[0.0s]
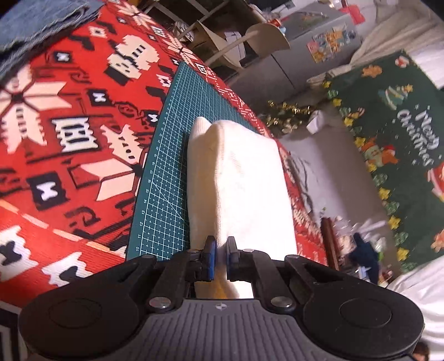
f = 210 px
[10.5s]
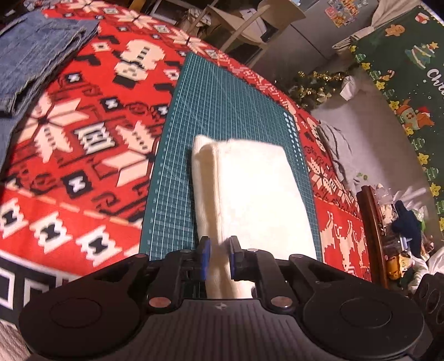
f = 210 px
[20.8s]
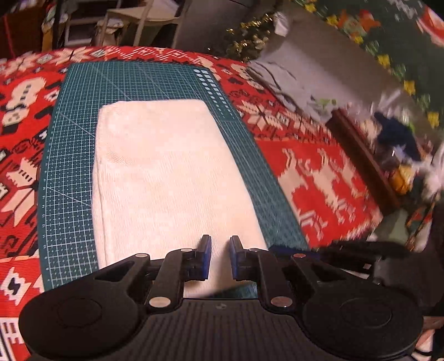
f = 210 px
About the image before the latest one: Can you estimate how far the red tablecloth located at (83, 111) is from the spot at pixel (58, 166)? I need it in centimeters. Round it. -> 7 centimeters
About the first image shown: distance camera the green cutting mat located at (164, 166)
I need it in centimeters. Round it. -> 19 centimeters
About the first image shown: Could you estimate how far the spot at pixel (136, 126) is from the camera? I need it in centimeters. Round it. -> 18 centimeters
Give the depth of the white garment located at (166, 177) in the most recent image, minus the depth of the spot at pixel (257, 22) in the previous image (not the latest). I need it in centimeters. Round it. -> -97 centimeters
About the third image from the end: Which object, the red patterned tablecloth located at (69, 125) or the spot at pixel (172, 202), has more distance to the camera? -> The spot at pixel (172, 202)
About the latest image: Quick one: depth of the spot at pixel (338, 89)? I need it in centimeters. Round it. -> 97 centimeters
